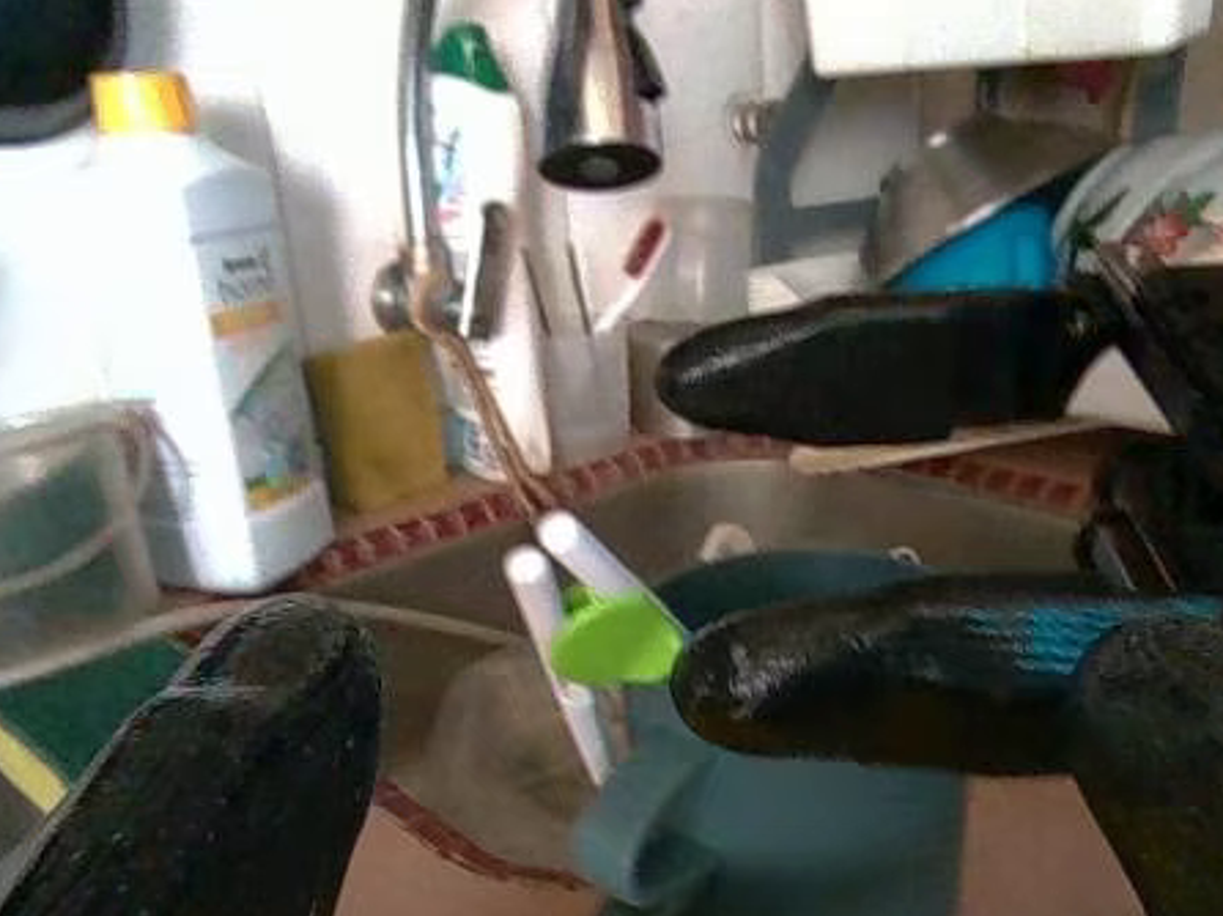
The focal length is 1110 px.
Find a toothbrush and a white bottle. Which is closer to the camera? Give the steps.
Toothbrush: pixel (654, 237), depth ≈ 68.3 cm
White bottle: pixel (190, 245), depth ≈ 45.4 cm
Depths: 45.4 < 68.3
Closer: white bottle
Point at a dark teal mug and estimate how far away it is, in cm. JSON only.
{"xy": [788, 887], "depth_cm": 23.3}
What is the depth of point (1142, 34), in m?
0.52
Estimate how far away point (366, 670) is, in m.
0.10
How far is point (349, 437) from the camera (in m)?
0.60
